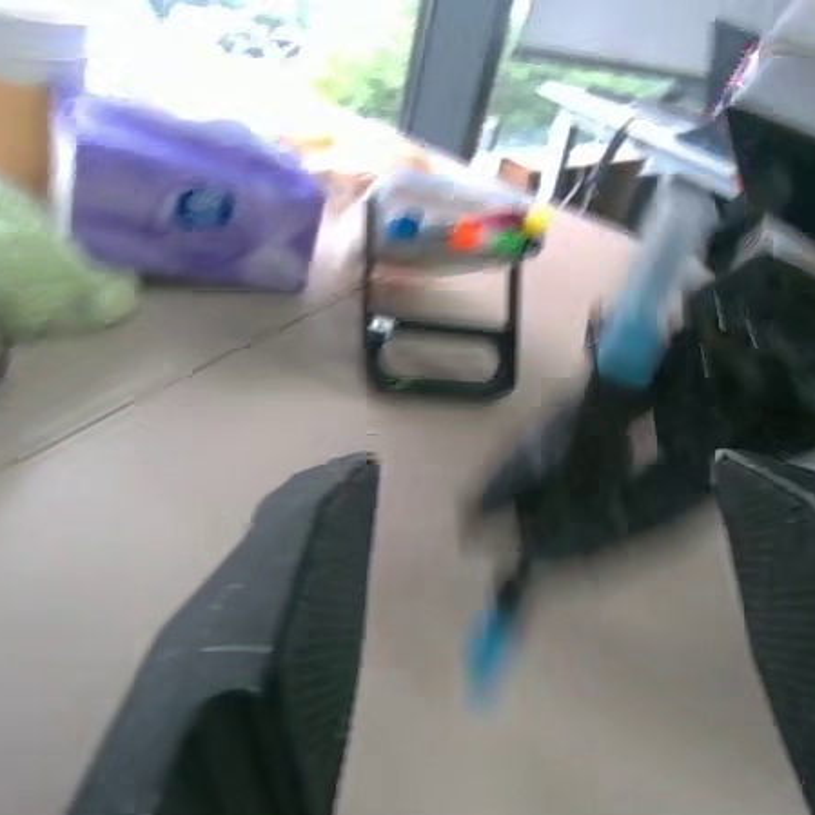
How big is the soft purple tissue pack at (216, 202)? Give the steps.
Actual size: about 11.3 cm
Opposite edges: (72, 173), (318, 223)
Size in pixels = sqrt((318 - 72)^2 + (223 - 173)^2) = 251 px
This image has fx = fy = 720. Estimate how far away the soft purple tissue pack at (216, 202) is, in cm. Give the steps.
Depth = focal length * actual size / size in pixels = 720 * 11.3 / 251 = 32.4 cm
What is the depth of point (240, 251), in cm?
36.2
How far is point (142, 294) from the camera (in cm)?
34.5
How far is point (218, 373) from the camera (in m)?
0.320
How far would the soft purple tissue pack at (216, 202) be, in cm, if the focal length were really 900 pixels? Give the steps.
Depth = focal length * actual size / size in pixels = 900 * 11.3 / 251 = 40.5 cm
